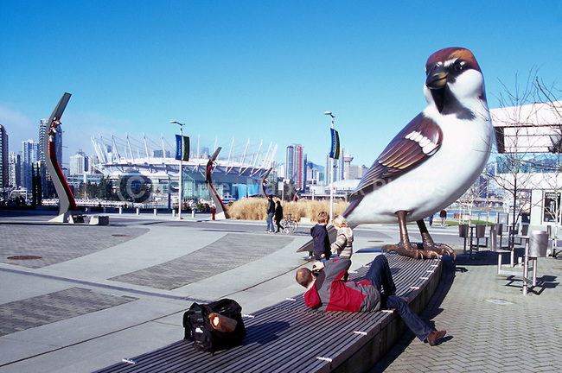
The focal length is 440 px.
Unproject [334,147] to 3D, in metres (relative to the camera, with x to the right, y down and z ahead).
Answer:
(3.11, -2.30, 25.58)

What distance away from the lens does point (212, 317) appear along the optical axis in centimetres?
340

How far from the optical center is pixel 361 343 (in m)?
3.81

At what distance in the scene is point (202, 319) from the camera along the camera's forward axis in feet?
11.4

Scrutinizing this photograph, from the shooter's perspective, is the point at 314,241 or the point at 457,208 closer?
the point at 314,241

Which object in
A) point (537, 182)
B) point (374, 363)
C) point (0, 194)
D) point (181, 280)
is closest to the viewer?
point (374, 363)

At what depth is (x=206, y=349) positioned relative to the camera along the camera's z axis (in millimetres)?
3379

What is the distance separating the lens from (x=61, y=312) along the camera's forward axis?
5.79 metres

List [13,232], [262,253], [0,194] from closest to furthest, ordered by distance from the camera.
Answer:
[262,253] < [13,232] < [0,194]

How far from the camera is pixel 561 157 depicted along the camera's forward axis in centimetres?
2419

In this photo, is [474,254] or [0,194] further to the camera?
[0,194]

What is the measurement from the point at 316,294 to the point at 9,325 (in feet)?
12.1

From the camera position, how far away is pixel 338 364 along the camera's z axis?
3.38m

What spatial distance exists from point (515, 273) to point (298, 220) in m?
21.5

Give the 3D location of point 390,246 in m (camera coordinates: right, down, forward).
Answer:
(2.39, 1.32, 9.59)

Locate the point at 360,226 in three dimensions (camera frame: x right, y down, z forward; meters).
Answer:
(4.68, 2.35, 25.64)

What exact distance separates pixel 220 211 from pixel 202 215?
20.9ft

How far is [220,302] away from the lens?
369 centimetres

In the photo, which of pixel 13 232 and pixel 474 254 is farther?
pixel 13 232

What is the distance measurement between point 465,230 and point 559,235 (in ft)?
51.3

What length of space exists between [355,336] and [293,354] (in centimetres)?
70

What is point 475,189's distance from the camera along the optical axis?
111 ft

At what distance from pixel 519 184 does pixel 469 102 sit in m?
17.3
